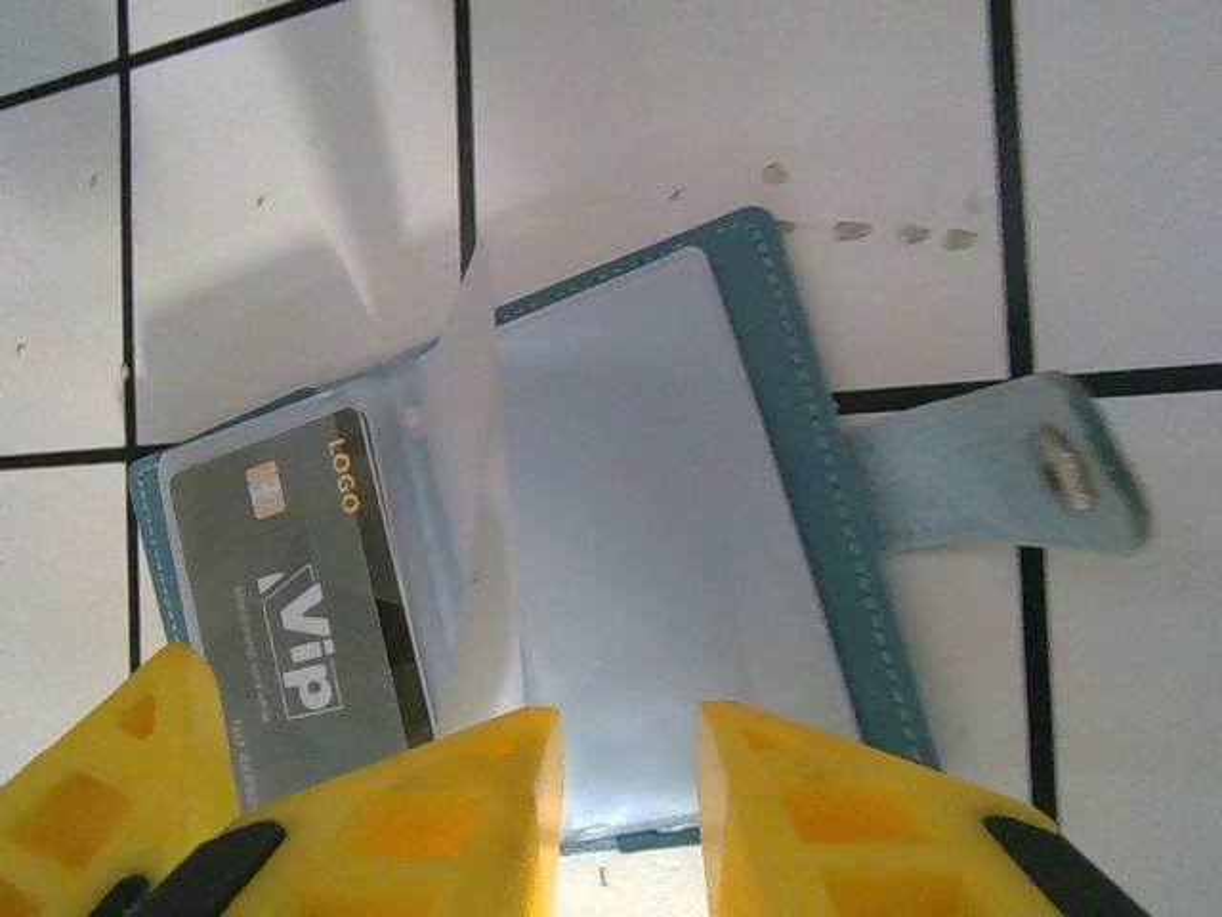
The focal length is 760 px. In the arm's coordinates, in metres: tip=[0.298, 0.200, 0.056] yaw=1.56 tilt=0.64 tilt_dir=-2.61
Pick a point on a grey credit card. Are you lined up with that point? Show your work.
Grey credit card: pixel (294, 602)
Where the gripper would land if lowered straight down: (715, 675)
Offset right in the picture ≈ -0.086 m
Offset up in the picture ≈ 0.012 m
Picture right, in the arm's axes = (cos(yaw), sin(yaw)) = (cos(1.56), sin(1.56)) = (0.011, 1.000)
Picture up, in the arm's axes = (-sin(yaw), cos(yaw)) = (-1.000, 0.011)
Move = offset right × picture right + offset up × picture up = -0.086 × (0.011, 1.000) + 0.012 × (-1.000, 0.011) = (-0.013, -0.086) m
New position = tip + move = (0.298, 0.200) + (-0.013, -0.086) = (0.285, 0.114) m
Distance to move = √((-0.013)² + (-0.086)²) = 0.087 m
Lined up (within 0.02 m)? 0.087 ≥ 0.02, so no
